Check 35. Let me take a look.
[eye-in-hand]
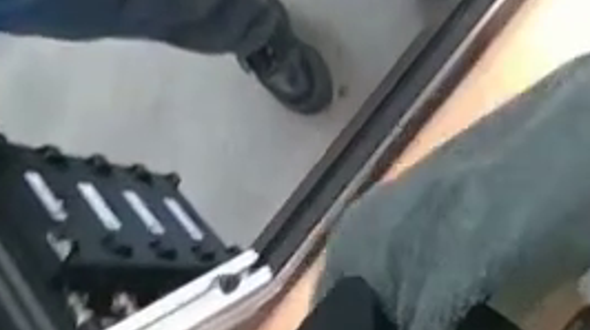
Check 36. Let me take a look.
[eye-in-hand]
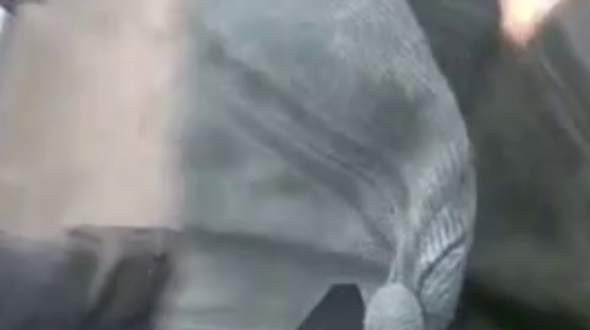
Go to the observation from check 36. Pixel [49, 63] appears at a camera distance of 228.5 cm.
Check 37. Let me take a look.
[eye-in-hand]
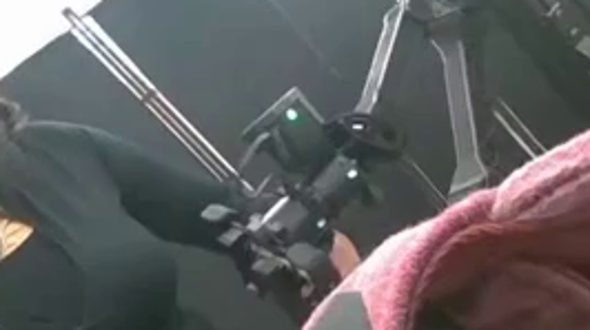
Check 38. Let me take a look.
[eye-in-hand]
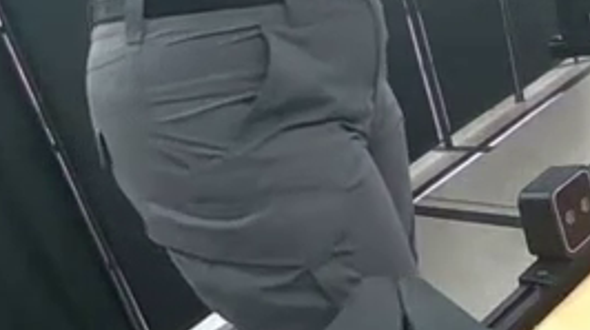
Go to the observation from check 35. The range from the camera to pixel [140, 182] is 56.4 cm.
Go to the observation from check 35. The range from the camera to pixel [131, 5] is 106.3 cm.
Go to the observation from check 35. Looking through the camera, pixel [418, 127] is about 32.9 cm away.
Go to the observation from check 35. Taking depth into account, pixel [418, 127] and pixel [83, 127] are 154.5 cm apart.
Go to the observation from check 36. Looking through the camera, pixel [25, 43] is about 240.5 cm away.
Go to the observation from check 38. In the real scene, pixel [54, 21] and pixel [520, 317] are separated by 203.9 cm, point to point.
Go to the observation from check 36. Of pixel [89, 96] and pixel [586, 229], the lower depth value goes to pixel [586, 229].
